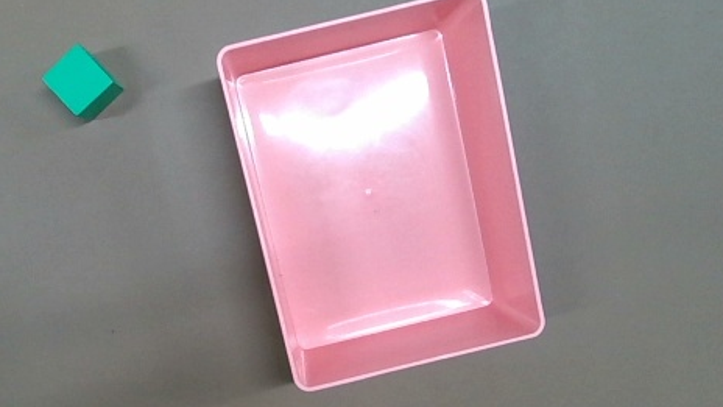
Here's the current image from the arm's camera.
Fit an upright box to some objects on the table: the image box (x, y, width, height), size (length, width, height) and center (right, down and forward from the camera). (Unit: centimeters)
green object: [44, 44, 79, 76], [5.3, 5.0, 4.4], [-27.0, -11.7, 57.6] cm

